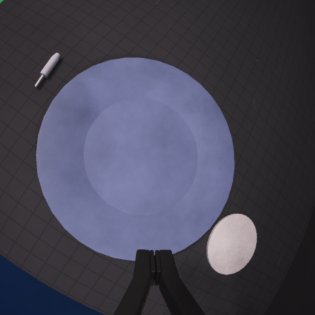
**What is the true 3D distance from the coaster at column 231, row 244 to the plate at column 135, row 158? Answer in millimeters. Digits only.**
187

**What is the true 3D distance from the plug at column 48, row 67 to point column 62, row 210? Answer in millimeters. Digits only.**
172

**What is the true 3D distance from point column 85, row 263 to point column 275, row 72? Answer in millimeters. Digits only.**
455

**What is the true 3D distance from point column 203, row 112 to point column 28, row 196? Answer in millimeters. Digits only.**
246

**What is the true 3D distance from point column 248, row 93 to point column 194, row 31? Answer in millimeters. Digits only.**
134

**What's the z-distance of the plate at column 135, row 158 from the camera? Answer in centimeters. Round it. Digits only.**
27

